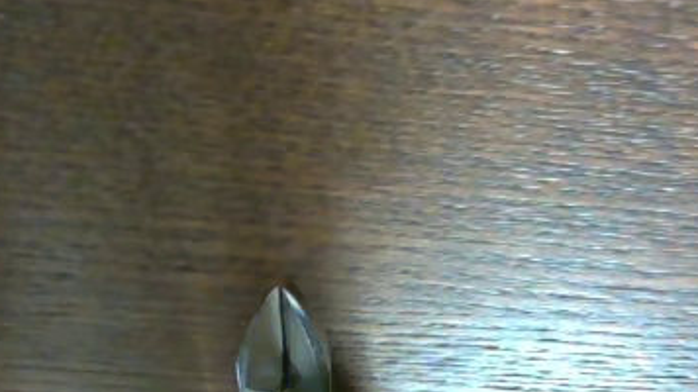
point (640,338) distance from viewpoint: 95 mm
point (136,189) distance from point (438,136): 41 mm
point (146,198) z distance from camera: 85 mm
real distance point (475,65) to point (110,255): 55 mm
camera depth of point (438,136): 86 mm
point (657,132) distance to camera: 88 mm
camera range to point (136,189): 85 mm
